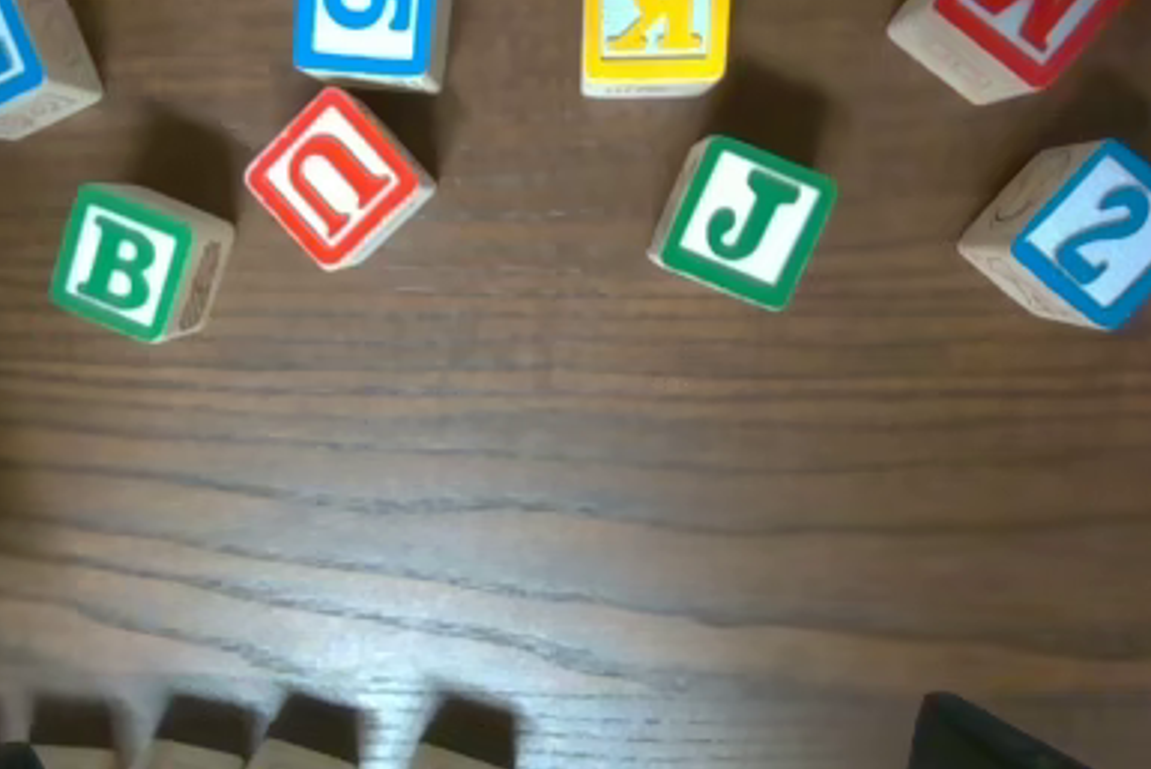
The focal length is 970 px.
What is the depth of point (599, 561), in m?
0.262
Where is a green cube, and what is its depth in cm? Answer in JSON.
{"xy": [748, 207], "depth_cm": 20.9}
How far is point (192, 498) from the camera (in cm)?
27.2
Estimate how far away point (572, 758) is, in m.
0.277
